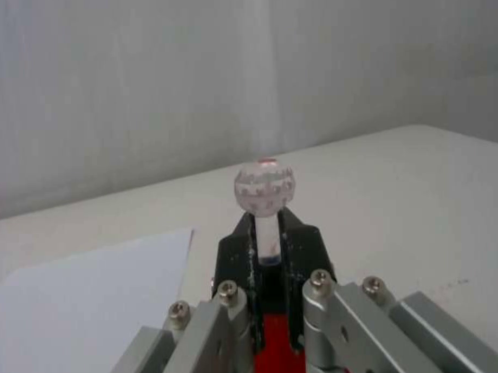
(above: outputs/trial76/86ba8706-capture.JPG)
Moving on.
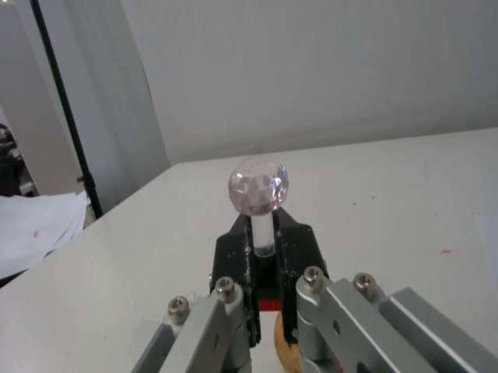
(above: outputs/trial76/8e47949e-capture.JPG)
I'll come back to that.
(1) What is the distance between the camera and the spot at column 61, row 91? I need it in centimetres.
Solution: Depth: 64.6 cm.
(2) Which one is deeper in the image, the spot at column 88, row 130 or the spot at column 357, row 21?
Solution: It's the spot at column 88, row 130.
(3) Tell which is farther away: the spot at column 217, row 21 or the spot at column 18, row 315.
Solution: The spot at column 217, row 21 is the more distant one.
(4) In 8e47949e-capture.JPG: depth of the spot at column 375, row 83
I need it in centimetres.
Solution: Approximately 37.3 cm.
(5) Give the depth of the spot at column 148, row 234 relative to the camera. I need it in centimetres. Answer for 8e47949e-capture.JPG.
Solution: About 36.4 cm.
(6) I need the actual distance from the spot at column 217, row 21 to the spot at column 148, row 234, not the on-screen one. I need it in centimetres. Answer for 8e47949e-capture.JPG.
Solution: Looks like 30.6 cm.
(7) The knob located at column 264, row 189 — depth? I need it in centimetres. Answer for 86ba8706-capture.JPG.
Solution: That's 11.1 cm.
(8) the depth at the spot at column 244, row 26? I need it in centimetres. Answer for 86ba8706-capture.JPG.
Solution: It's roughly 40.4 cm from the lens.
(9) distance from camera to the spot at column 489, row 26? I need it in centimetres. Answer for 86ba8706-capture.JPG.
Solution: It's about 42.0 cm away.
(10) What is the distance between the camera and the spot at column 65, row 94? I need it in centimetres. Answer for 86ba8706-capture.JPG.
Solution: It's 41.5 cm away.
